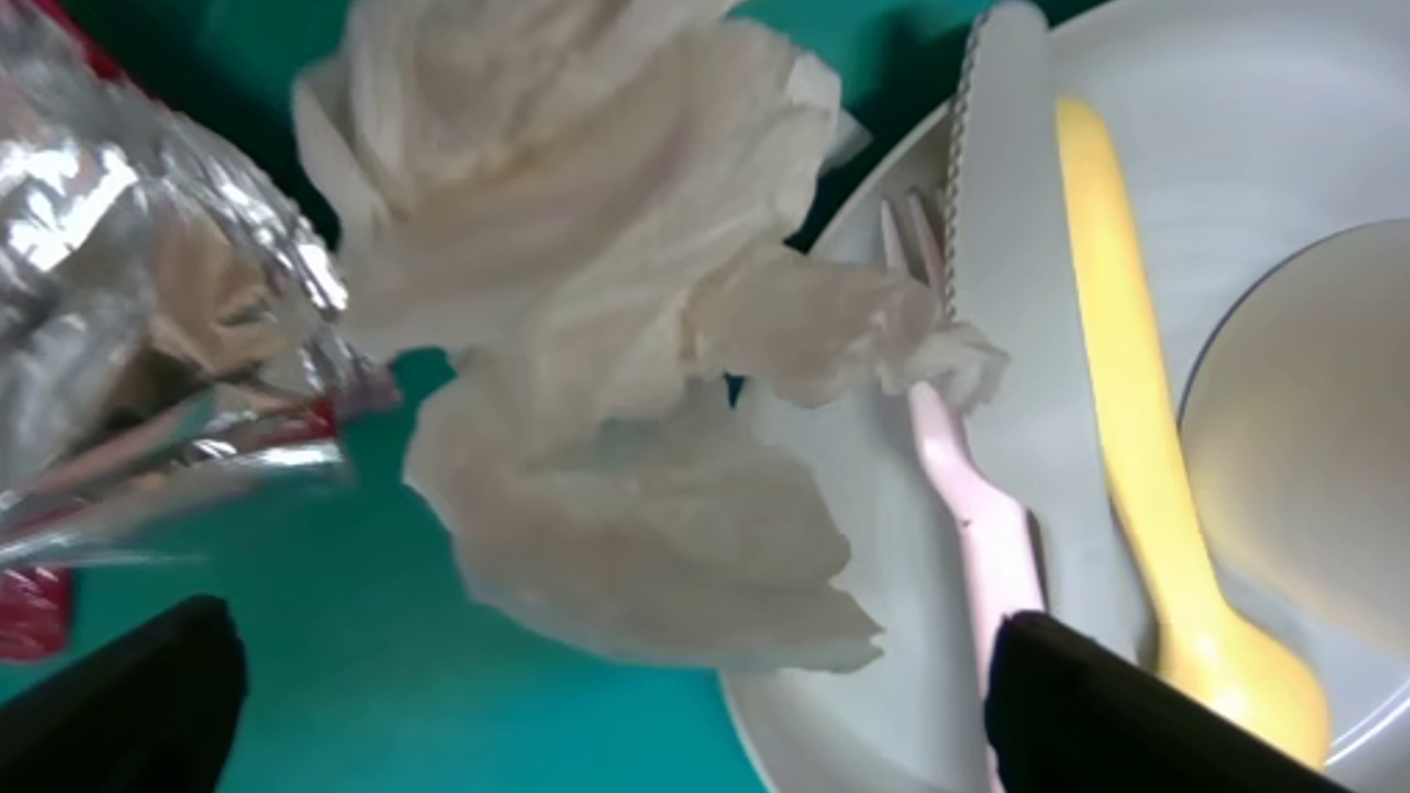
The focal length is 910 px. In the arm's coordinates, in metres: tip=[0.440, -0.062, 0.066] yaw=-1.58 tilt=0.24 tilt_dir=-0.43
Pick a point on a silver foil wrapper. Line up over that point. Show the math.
Silver foil wrapper: at (37, 354)
Spot straight below the gripper: (596, 569)
Error right in the image ≈ -0.074 m
Error up in the image ≈ 0.022 m
Image right, in the arm's axes = (cos(yaw), sin(yaw)) = (cos(-1.58), sin(-1.58)) = (-0.009, -1.000)
Image up, in the arm's axes = (-sin(yaw), cos(yaw)) = (1.000, -0.009)
Move = error right * image right + error up * image up = -0.074 * (-0.009, -1.000) + 0.022 * (1.000, -0.009) = (0.023, 0.074) m
Goal = tip + move = (0.440, -0.062) + (0.023, 0.074) = (0.463, 0.012) m
Length of the move = sqrt(0.023^2 + 0.074^2) = 0.077 m
Lined up to begin with (within 0.02 m)? 0.077 >= 0.02, so no
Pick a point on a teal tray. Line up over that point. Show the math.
Teal tray: at (426, 716)
Spot straight below the gripper: (596, 569)
Error right in the image ≈ -0.028 m
Error up in the image ≈ -0.060 m
Image right, in the arm's axes = (cos(yaw), sin(yaw)) = (cos(-1.58), sin(-1.58)) = (-0.009, -1.000)
Image up, in the arm's axes = (-sin(yaw), cos(yaw)) = (1.000, -0.009)
Move = error right * image right + error up * image up = -0.028 * (-0.009, -1.000) + (-0.060) * (1.000, -0.009) = (-0.060, 0.029) m
Goal = tip + move = (0.440, -0.062) + (-0.060, 0.029) = (0.380, -0.033) m
Length of the move = sqrt((-0.060)^2 + 0.029^2) = 0.067 m
Lined up to begin with (within 0.02 m)? 0.067 >= 0.02, so no
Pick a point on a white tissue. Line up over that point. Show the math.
White tissue: at (568, 132)
Spot straight below the gripper: (596, 569)
Error right in the image ≈ -0.001 m
Error up in the image ≈ 0.052 m
Image right, in the arm's axes = (cos(yaw), sin(yaw)) = (cos(-1.58), sin(-1.58)) = (-0.009, -1.000)
Image up, in the arm's axes = (-sin(yaw), cos(yaw)) = (1.000, -0.009)
Move = error right * image right + error up * image up = -0.001 * (-0.009, -1.000) + 0.052 * (1.000, -0.009) = (0.052, 0.001) m
Goal = tip + move = (0.440, -0.062) + (0.052, 0.001) = (0.492, -0.061) m
Length of the move = sqrt(0.052^2 + 0.001^2) = 0.052 m
Lined up to begin with (within 0.02 m)? 0.052 >= 0.02, so no
